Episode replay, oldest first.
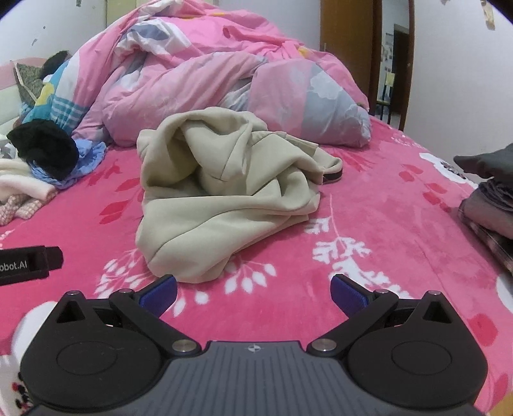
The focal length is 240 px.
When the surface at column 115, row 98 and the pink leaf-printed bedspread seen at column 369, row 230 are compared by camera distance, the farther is the surface at column 115, row 98.
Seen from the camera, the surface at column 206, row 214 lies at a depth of 10 inches.
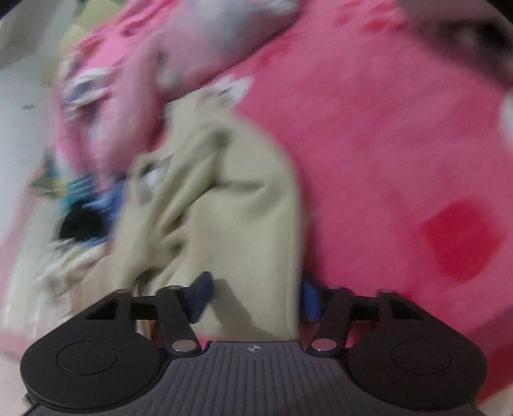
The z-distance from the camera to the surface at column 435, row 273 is 4 inches.
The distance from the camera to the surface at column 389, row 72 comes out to 7 inches.
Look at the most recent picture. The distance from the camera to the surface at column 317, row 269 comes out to 7 inches.
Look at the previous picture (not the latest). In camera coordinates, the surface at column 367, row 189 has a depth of 16 inches.
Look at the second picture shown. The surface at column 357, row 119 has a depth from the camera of 8 inches.
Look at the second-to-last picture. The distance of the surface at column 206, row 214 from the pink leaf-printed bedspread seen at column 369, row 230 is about 9 inches.
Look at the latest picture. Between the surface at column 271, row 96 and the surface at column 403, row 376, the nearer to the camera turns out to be the surface at column 403, row 376.
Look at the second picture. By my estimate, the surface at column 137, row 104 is 23 inches from the camera.
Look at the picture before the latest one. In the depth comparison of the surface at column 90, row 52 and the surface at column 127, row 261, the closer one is the surface at column 127, row 261.
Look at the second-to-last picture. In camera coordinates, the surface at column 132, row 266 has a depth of 10 inches.
